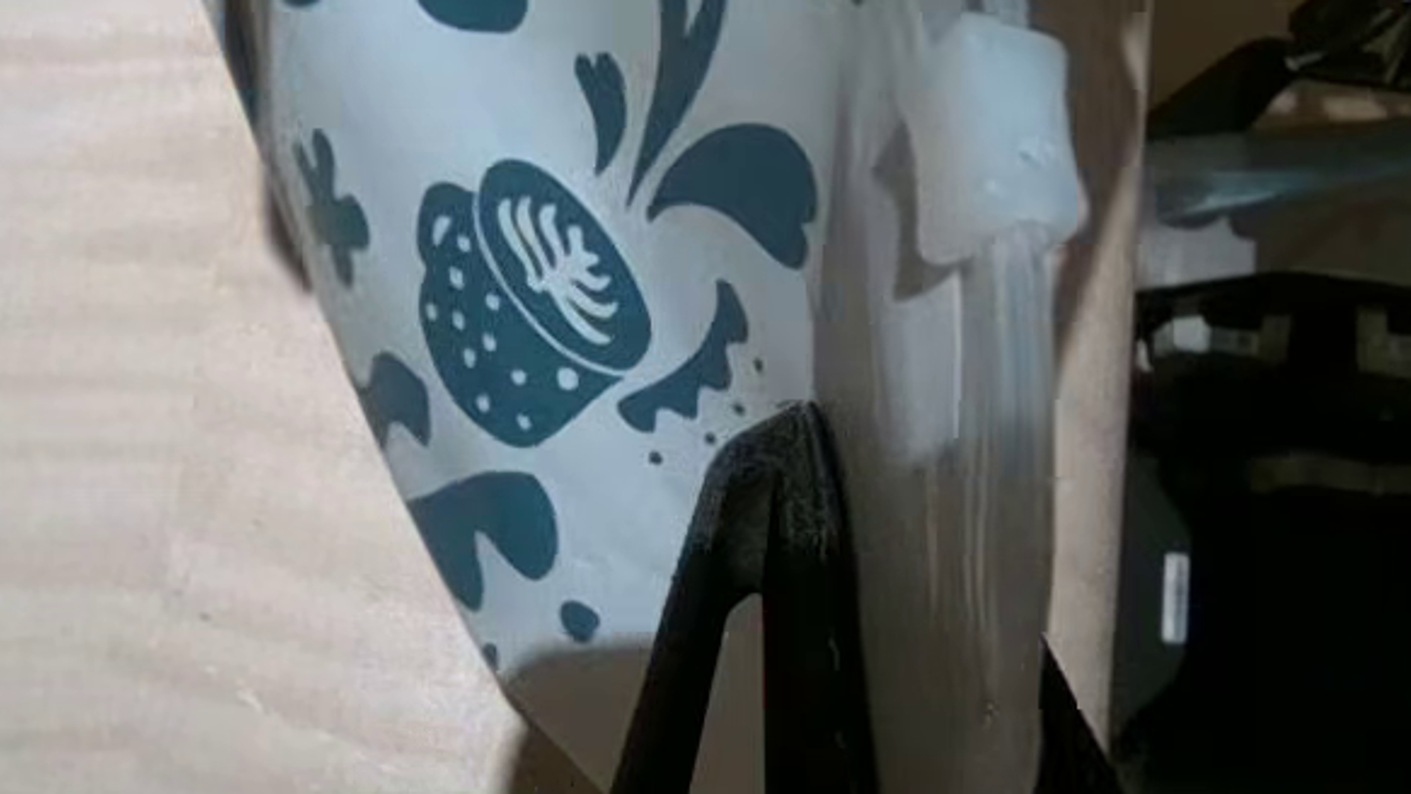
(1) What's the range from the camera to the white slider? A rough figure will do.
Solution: 8cm
